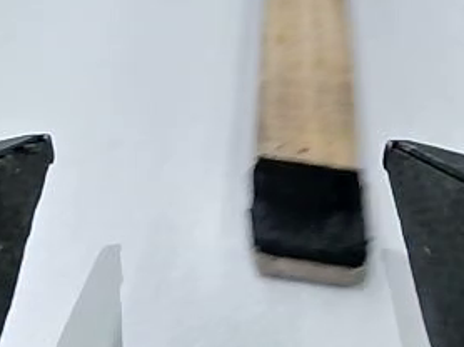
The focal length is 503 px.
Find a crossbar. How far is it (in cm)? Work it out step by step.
Pixel: (306, 60)
Edges: (258, 96), (354, 96)
Span in the image = 354 - 258 = 96 px
True span ~ 2.3 cm
Distance = focal length * true span / span in the image = 503 * 2.3 / 96 = 12.1 cm
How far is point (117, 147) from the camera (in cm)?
13.1
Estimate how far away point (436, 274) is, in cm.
7.8
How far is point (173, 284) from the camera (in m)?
0.11
